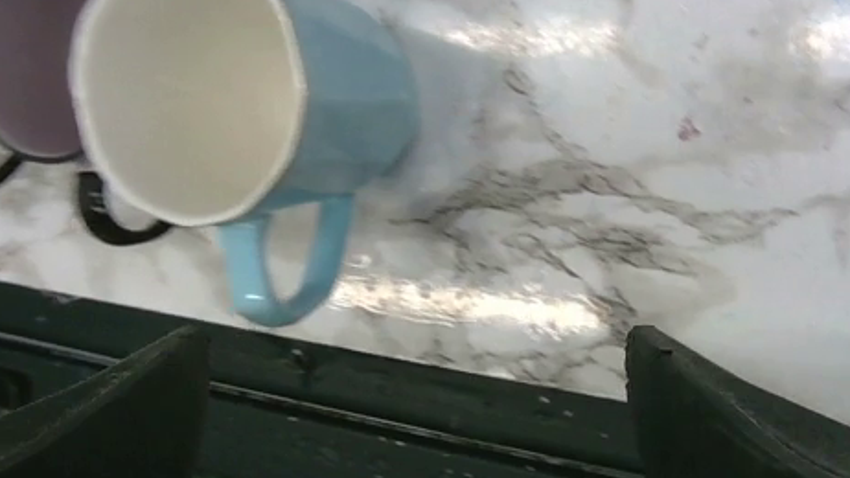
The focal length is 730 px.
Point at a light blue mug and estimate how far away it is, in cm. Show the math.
Position in the image: (241, 96)
Edge pixels: (73, 38), (354, 191)
Span in the image = √((354 - 73)² + (191 - 38)²) = 320 px
Physical span ≈ 10.2 cm
Distance from the camera = focal length × physical span / span in the image = 730 × 10.2 / 320 = 23.3 cm
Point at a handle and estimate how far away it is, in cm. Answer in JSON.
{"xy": [245, 238], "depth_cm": 22.2}
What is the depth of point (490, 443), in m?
0.316
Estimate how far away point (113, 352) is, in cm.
38.9
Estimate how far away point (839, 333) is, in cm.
25.8
